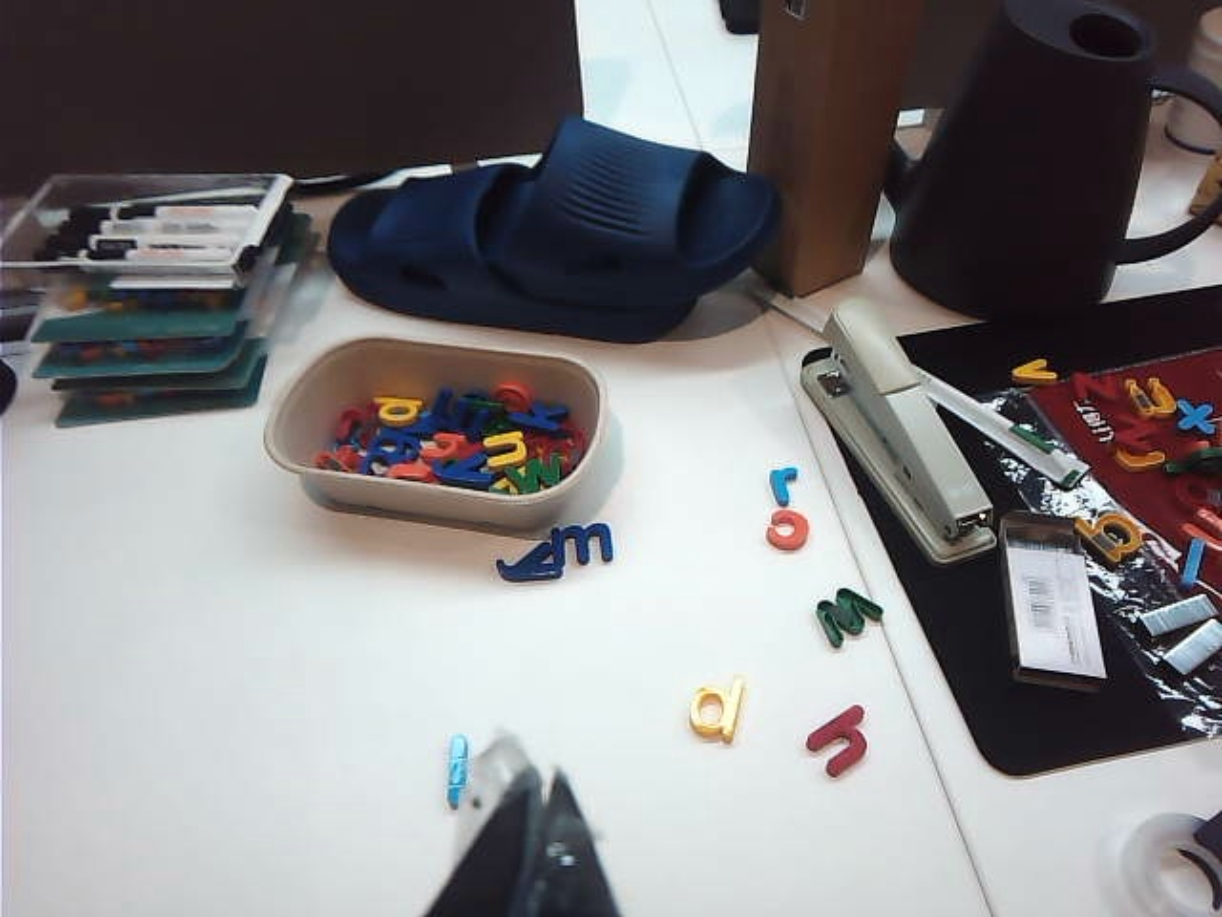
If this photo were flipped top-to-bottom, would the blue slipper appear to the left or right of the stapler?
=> left
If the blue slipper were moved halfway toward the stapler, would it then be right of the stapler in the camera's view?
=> no
